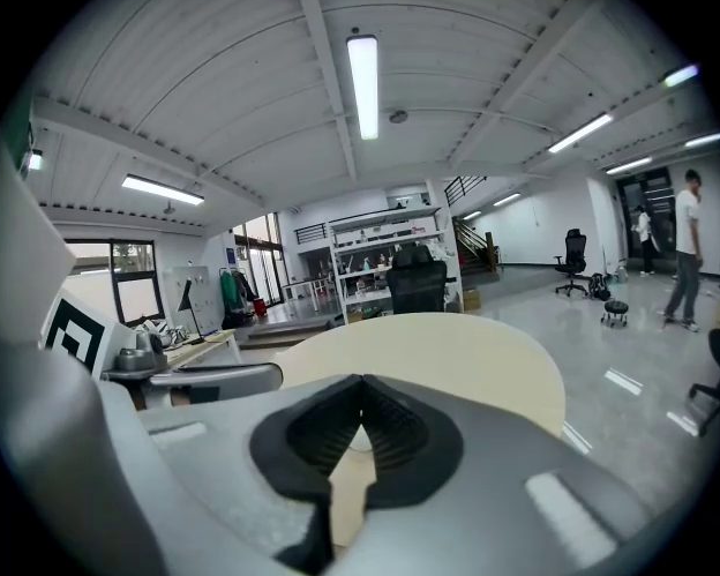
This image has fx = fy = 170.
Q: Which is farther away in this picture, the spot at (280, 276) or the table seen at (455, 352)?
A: spot at (280, 276)
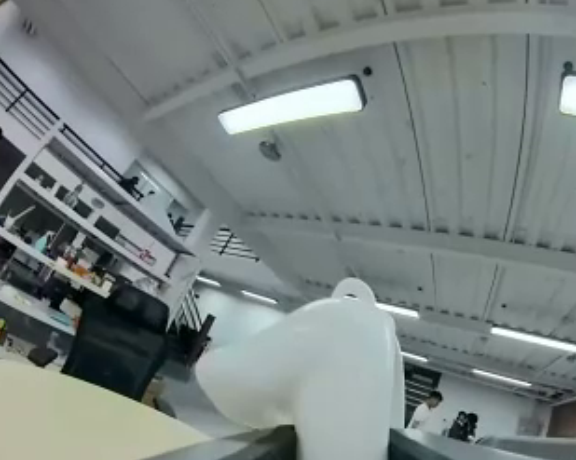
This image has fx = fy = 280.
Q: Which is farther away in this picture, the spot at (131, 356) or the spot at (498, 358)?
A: spot at (498, 358)
